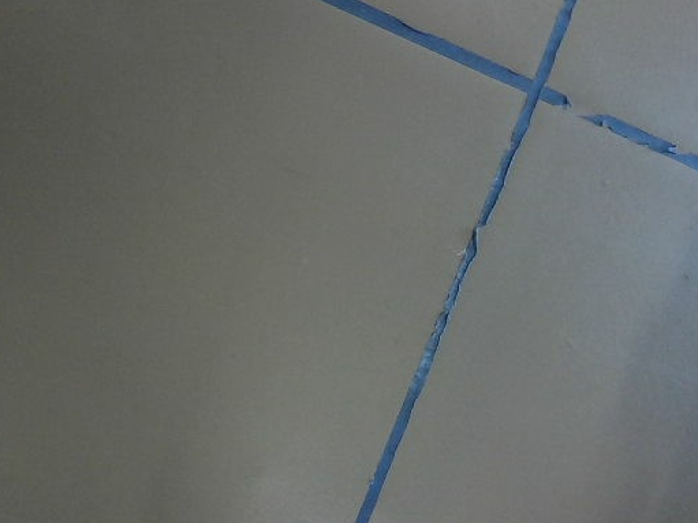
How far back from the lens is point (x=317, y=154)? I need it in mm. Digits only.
430

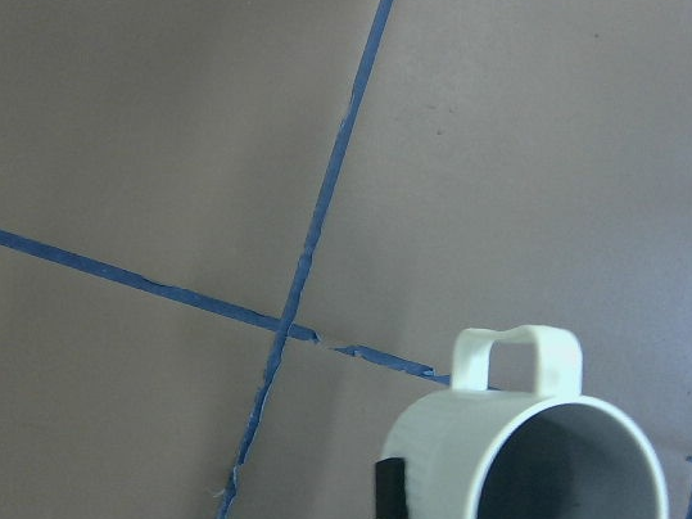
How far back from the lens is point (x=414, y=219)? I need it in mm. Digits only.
477

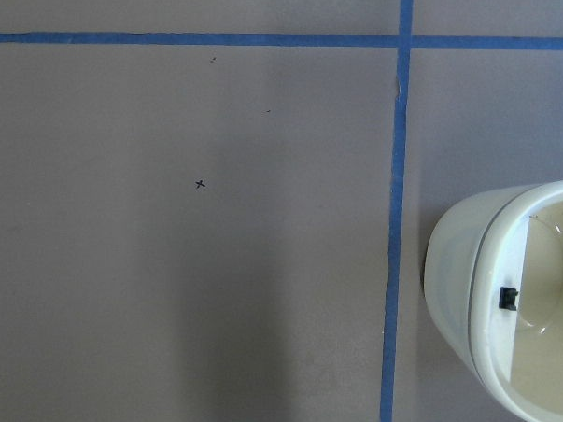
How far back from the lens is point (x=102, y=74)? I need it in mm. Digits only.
374

